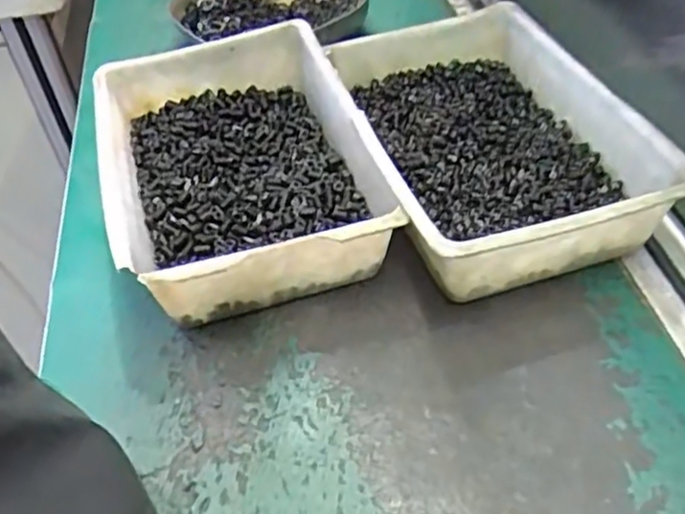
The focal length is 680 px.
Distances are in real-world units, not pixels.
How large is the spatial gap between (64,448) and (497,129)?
28.3cm

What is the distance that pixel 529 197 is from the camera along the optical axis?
35.2 cm

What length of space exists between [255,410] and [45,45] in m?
0.525

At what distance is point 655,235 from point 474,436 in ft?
0.488

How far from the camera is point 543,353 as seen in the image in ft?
1.036

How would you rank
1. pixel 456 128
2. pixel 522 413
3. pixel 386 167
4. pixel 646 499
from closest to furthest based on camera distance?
pixel 646 499
pixel 522 413
pixel 386 167
pixel 456 128

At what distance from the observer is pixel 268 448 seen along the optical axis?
0.296 meters

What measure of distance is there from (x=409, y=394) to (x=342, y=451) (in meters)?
0.040

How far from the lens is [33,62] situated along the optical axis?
68.9 centimetres

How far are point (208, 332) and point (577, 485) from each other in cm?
18.4

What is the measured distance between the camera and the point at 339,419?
301mm

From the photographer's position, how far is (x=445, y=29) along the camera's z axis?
419 mm

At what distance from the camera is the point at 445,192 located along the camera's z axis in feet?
1.162

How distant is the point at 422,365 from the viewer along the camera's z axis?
1.050ft

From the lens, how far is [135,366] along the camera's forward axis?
33.3 centimetres

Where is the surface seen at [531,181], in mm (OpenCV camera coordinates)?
(101, -41, 360)

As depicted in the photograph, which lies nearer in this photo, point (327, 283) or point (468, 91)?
point (327, 283)

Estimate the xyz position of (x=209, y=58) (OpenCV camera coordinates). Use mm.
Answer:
(-85, -127, 433)

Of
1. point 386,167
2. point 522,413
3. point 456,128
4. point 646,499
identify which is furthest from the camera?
point 456,128

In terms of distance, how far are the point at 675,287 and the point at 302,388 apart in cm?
19.1

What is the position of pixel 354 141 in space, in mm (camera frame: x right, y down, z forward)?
(7, -63, 367)

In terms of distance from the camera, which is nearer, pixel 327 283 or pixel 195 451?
pixel 195 451

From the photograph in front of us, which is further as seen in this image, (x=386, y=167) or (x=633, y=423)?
(x=386, y=167)
